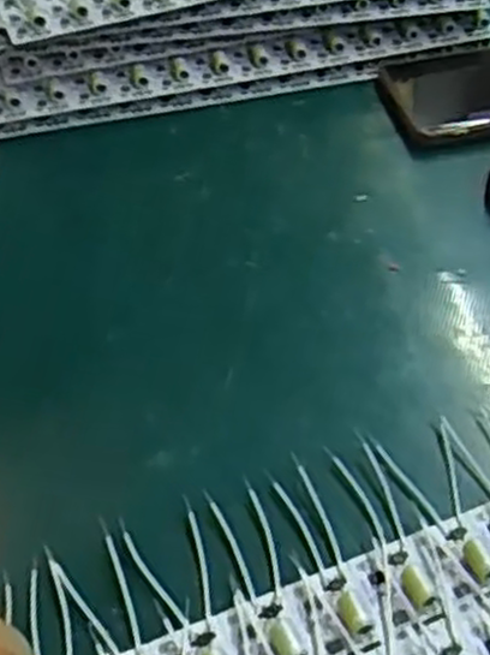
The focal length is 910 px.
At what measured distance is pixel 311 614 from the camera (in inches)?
11.49

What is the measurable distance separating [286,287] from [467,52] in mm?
212

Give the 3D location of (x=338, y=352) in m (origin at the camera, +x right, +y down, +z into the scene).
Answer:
(0.038, 0.010, 0.370)

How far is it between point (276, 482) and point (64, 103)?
26.8 cm

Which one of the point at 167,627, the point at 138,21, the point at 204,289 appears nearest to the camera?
the point at 167,627

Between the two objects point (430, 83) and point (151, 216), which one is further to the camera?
point (430, 83)

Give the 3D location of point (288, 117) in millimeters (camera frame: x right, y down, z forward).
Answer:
(24, -115, 495)

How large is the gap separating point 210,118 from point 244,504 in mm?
254

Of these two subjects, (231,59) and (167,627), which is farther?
(231,59)

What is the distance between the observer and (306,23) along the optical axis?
50.7 cm

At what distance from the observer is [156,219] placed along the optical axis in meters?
0.438

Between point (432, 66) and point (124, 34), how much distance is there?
17.4 cm

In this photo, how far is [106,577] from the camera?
30.5 cm

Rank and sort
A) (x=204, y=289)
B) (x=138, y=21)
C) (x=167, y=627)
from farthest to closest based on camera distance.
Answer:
1. (x=138, y=21)
2. (x=204, y=289)
3. (x=167, y=627)

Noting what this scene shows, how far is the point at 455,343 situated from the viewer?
36.6 centimetres

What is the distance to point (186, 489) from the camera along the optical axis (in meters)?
0.326

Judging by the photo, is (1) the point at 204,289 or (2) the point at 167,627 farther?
(1) the point at 204,289

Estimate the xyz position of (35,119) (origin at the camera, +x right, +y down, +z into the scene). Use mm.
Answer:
(-111, -111, 494)

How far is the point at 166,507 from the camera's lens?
32.2 centimetres

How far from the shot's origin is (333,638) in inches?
11.23

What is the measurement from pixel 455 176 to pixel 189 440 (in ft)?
0.646

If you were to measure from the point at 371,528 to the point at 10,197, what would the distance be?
0.256 meters

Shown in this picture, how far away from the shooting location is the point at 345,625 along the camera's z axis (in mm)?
287
